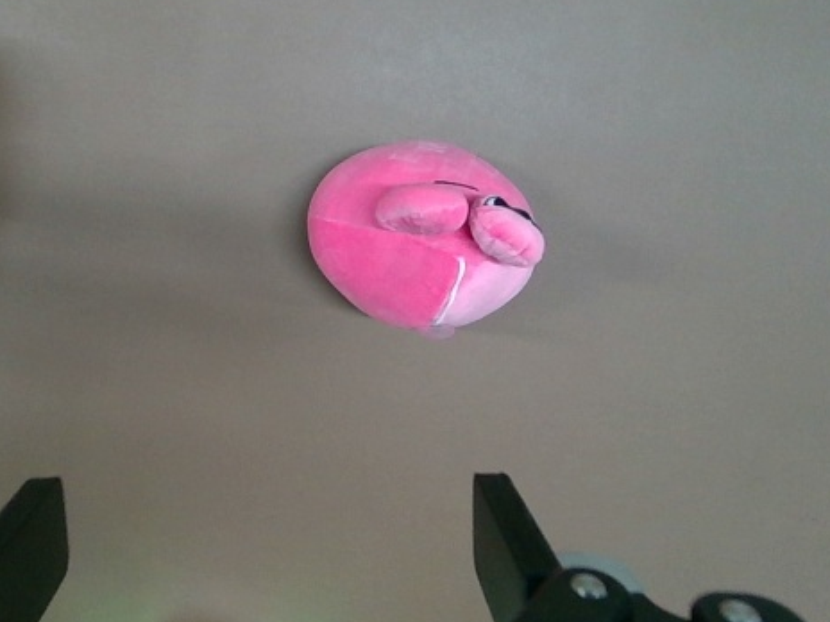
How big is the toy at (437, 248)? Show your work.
Physical span ≈ 16.8 cm
Edges: (347, 159), (497, 308)
Span in the image = √((497 − 347)² + (308 − 159)²) = 211 px
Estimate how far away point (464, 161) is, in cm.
54.7
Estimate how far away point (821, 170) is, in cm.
62.0
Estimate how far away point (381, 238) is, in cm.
51.5
